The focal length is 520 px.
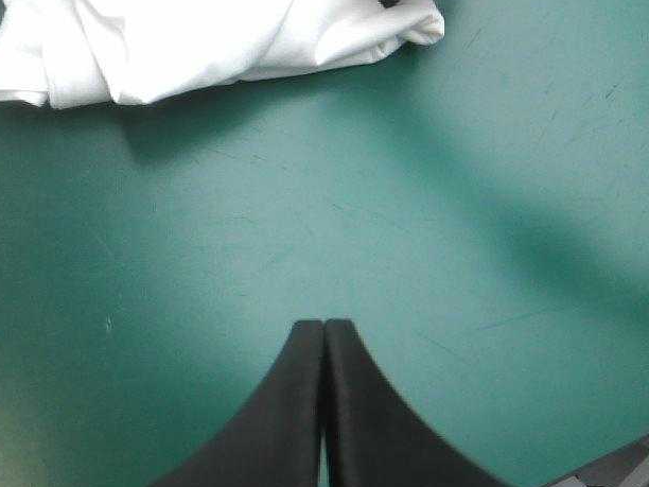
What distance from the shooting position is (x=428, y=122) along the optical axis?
36.4 cm

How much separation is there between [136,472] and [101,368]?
0.057 meters

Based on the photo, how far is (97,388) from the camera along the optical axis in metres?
0.286

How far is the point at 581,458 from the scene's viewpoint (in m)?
0.324

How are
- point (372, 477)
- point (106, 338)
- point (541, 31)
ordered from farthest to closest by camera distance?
point (541, 31) > point (106, 338) > point (372, 477)

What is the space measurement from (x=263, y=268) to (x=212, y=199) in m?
0.053

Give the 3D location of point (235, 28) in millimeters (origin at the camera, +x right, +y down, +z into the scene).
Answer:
(-52, -128, 307)

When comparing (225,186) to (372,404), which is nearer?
(372,404)

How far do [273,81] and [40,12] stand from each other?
14.1cm

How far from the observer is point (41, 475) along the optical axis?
27.2 cm

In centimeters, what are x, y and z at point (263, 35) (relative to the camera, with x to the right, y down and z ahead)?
(-3.7, -12.6, 31.3)

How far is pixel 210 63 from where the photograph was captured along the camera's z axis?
0.304 m

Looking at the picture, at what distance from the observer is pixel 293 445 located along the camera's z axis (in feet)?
0.234

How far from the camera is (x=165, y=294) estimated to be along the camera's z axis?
0.304 metres

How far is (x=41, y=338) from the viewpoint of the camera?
287 mm

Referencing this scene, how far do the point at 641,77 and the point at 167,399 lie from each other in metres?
0.411

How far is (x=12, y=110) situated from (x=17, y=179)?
45mm

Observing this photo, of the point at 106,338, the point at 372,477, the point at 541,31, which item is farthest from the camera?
the point at 541,31

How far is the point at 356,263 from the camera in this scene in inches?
12.93

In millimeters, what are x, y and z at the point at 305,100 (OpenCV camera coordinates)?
(-13, -97, 351)

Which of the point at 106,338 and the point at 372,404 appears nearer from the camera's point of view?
the point at 372,404

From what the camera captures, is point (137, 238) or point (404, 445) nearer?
point (404, 445)

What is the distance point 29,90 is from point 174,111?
3.16 inches
